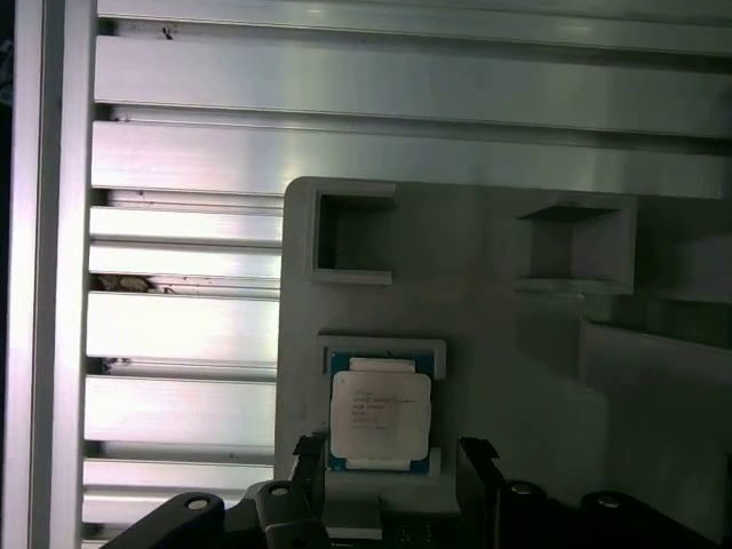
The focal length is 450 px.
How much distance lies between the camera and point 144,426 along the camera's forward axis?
0.214m

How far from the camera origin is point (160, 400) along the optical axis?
0.214 meters

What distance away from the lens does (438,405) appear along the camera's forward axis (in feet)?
0.693

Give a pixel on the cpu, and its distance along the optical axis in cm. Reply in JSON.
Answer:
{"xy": [380, 414], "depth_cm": 19.5}

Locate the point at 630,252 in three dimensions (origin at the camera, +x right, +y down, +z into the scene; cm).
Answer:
(10.2, -1.1, 17.2)

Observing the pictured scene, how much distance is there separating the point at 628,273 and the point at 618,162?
0.073m

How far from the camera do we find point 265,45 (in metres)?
0.211

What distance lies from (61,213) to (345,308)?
141 millimetres

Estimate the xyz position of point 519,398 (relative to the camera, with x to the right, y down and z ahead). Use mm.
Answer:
(73, 56, 212)

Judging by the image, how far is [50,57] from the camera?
209 mm

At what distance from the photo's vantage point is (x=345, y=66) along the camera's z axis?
0.694 ft

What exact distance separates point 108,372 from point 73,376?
0.015 m

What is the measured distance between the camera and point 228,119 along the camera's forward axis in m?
0.212

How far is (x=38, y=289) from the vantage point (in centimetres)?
20.9

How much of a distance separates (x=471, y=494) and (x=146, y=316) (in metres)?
0.165
